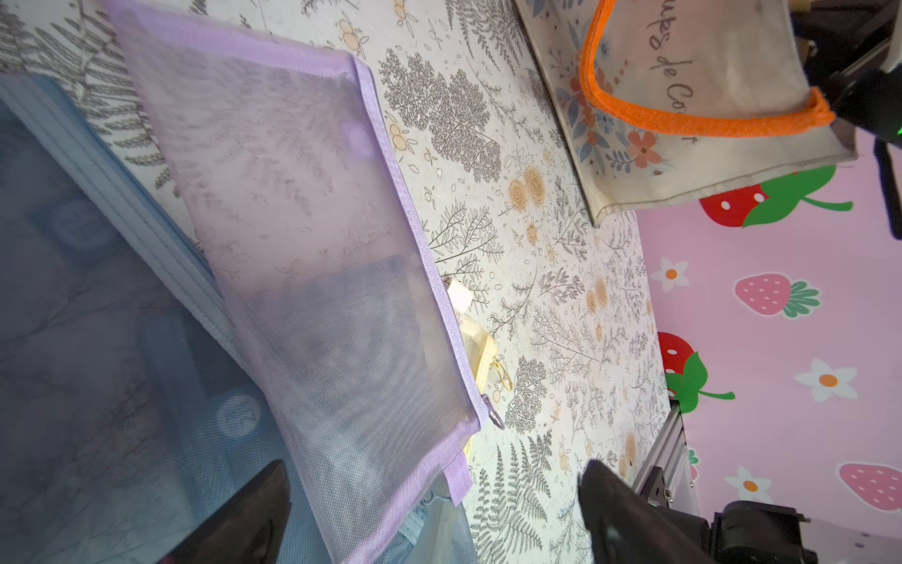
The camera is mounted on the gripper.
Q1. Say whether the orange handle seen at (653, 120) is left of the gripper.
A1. Nope.

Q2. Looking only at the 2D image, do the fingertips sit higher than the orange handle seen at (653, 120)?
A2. Nope.

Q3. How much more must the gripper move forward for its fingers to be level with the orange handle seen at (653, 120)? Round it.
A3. 0.24 metres.

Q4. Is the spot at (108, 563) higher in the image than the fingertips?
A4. Nope.

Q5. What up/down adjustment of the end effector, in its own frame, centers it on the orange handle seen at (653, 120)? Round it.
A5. 0.09 metres up.

